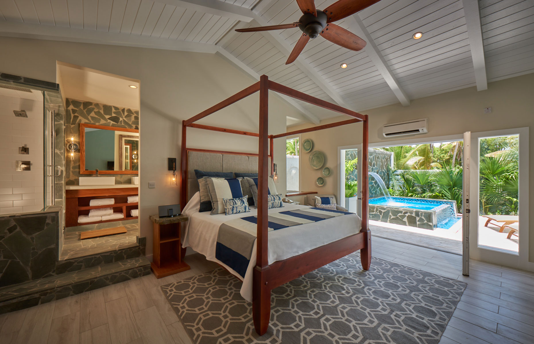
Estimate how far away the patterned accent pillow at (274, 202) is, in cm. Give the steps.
Endpoints: (268, 201), (282, 201)
Actual size ≈ 23.4 cm
Size in the image = 282 − 268 = 14 px
Focal length ≈ 230 px
Depth = focal length × actual size ÷ size in the image = 230 × 23.4 ÷ 14 = 384.4 cm
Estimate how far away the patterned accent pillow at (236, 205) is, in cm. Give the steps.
Endpoints: (224, 206), (248, 203)
Actual size ≈ 34.0 cm
Size in the image = √((248 − 224)² + (206 − 203)²) = 24 px
Depth = focal length × actual size ÷ size in the image = 230 × 34.0 ÷ 24 = 325.8 cm
